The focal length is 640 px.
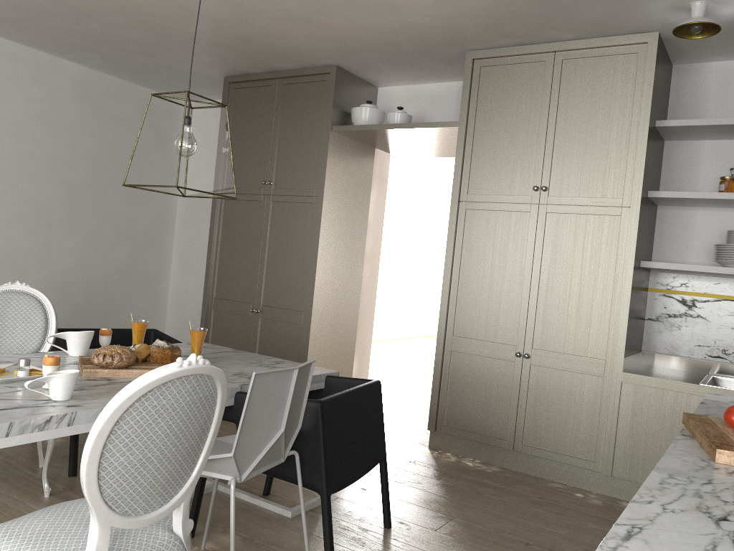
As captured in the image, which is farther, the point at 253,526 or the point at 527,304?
the point at 527,304

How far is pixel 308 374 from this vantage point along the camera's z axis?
2061 millimetres

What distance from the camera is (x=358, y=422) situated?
94.0 inches

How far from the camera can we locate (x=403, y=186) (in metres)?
9.29

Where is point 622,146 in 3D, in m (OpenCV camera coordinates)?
(1.32, -0.67, 3.29)

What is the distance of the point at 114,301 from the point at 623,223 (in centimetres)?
408

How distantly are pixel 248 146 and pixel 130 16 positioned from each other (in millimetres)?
1225

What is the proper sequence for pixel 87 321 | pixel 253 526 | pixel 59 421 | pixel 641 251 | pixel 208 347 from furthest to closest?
pixel 87 321
pixel 641 251
pixel 208 347
pixel 253 526
pixel 59 421

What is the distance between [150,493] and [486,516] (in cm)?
183

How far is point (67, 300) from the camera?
5013 millimetres

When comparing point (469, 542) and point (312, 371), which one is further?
point (469, 542)

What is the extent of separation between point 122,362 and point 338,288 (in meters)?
2.41

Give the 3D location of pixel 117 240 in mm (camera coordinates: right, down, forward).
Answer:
(-2100, -292, 5345)

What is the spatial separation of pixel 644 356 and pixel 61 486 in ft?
10.1

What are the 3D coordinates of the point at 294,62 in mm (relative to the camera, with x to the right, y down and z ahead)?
(-489, -1443, 4317)

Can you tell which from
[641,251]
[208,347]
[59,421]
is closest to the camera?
[59,421]

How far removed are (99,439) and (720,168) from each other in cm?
345

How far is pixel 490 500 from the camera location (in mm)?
3033

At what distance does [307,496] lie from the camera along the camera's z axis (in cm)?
285

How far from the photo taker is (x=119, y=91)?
5229mm

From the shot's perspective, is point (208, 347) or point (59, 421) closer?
point (59, 421)

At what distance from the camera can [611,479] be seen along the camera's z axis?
3270 millimetres

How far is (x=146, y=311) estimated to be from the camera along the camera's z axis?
18.6 ft
